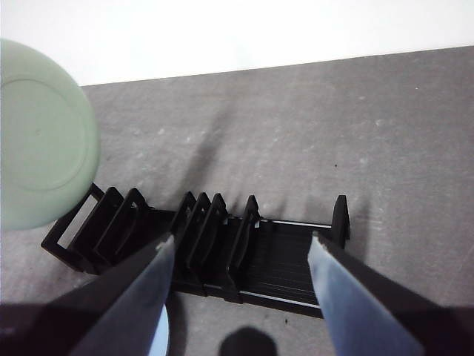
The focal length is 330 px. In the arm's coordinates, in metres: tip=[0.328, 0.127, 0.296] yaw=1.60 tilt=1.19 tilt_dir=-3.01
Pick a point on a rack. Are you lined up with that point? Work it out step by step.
Rack: pixel (215, 240)
Spot straight below the gripper: below the picture
Error right in the picture ≈ -0.100 m
Error up in the picture ≈ 0.190 m
Picture right, in the arm's axes = (cos(yaw), sin(yaw)) = (cos(1.60), sin(1.60)) = (-0.029, 1.000)
Picture up, in the arm's axes = (-sin(yaw), cos(yaw)) = (-1.000, -0.029)
Move = error right × picture right + error up × picture up = -0.100 × (-0.029, 1.000) + 0.190 × (-1.000, -0.029) = (-0.187, -0.106) m
New position = tip + move = (0.328, 0.127) + (-0.187, -0.106) = (0.141, 0.021) m
Distance to move = √((-0.187)² + (-0.106)²) = 0.215 m
Lined up (within 0.02 m)? 0.215 ≥ 0.02, so no
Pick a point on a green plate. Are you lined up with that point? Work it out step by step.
Green plate: pixel (41, 133)
Spot straight below the gripper: below the picture
Error right in the picture ≈ -0.227 m
Error up in the picture ≈ 0.203 m
Picture right, in the arm's axes = (cos(yaw), sin(yaw)) = (cos(1.60), sin(1.60)) = (-0.029, 1.000)
Picture up, in the arm's axes = (-sin(yaw), cos(yaw)) = (-1.000, -0.029)
Move = error right × picture right + error up × picture up = -0.227 × (-0.029, 1.000) + 0.203 × (-1.000, -0.029) = (-0.196, -0.233) m
New position = tip + move = (0.328, 0.127) + (-0.196, -0.233) = (0.132, -0.106) m
Distance to move = √((-0.196)² + (-0.233)²) = 0.304 m
Lined up (within 0.02 m)? 0.304 ≥ 0.02, so no
